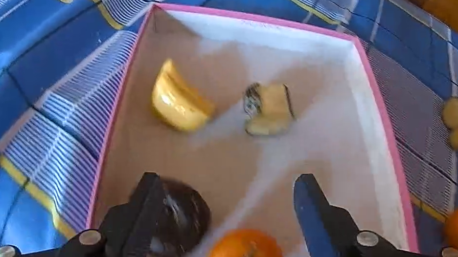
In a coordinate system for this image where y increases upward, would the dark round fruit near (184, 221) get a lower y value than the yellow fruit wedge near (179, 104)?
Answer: yes
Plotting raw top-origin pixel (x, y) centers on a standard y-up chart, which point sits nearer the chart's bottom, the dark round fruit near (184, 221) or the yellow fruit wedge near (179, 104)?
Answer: the yellow fruit wedge
